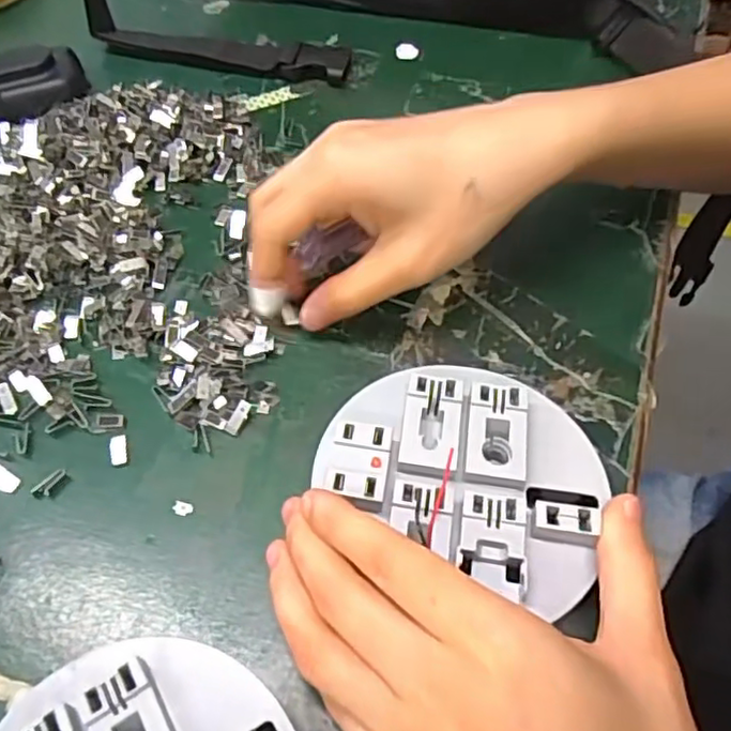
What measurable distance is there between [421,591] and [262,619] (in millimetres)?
69

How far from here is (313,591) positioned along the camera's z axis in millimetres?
214

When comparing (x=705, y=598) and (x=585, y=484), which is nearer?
(x=585, y=484)

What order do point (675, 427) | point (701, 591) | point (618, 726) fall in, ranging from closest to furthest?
point (618, 726), point (701, 591), point (675, 427)

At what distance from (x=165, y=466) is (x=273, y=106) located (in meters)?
0.237

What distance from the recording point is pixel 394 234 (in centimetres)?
25.8

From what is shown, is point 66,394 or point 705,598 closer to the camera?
point 66,394

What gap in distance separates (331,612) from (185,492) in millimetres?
82

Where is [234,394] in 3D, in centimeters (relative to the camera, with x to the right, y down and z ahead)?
(-5.5, 1.2, 28.1)

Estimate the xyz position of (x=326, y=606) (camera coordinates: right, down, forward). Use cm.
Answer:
(-1.2, 7.4, 21.0)

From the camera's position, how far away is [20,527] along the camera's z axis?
0.820ft

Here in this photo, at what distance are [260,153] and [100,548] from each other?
22.5 centimetres

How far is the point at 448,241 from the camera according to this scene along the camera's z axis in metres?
0.258

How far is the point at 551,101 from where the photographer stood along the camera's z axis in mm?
271

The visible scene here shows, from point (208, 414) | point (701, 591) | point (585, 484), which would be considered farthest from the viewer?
point (701, 591)

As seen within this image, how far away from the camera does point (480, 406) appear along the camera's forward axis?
10.10 inches

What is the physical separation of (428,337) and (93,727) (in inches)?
7.54

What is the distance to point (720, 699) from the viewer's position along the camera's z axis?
298mm

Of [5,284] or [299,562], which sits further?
[5,284]

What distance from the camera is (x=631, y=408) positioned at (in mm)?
280

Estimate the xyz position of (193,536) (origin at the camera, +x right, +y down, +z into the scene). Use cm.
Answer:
(-6.5, 6.4, 25.1)

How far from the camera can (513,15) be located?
1.403 feet

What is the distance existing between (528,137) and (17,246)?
0.792ft
